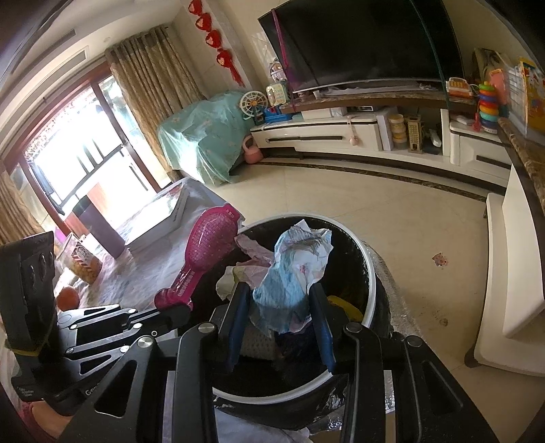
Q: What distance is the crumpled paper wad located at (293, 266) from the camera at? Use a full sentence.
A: Seen from the camera, the crumpled paper wad located at (293, 266) lies at a depth of 101 millimeters.
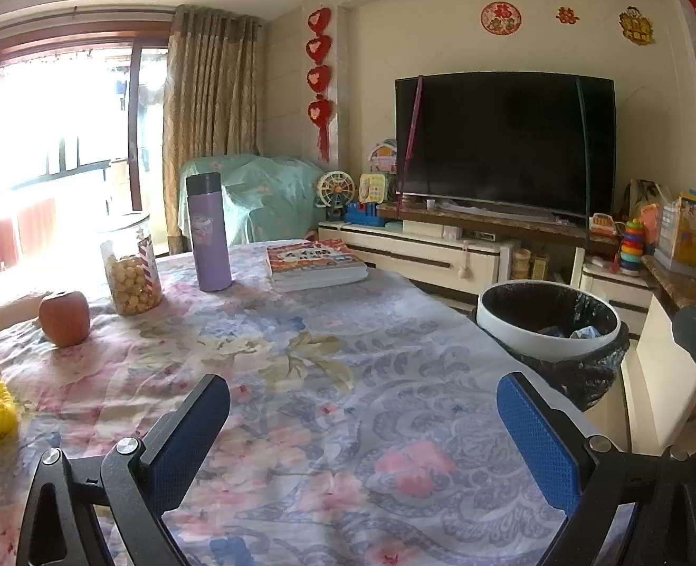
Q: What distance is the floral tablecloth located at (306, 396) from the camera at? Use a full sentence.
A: Seen from the camera, the floral tablecloth located at (306, 396) lies at a depth of 263 millimeters.
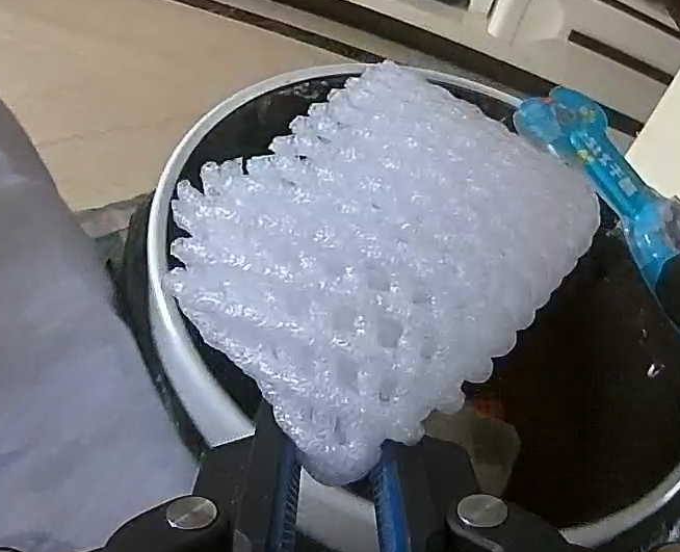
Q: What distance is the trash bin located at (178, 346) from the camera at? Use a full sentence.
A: Seen from the camera, the trash bin located at (178, 346) lies at a depth of 148 millimeters.
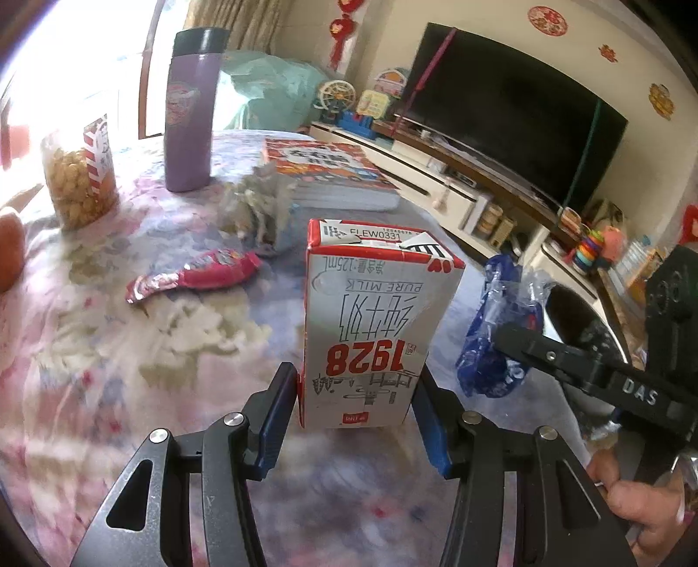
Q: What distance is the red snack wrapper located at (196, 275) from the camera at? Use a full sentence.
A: Seen from the camera, the red snack wrapper located at (196, 275) lies at a depth of 152 millimeters.
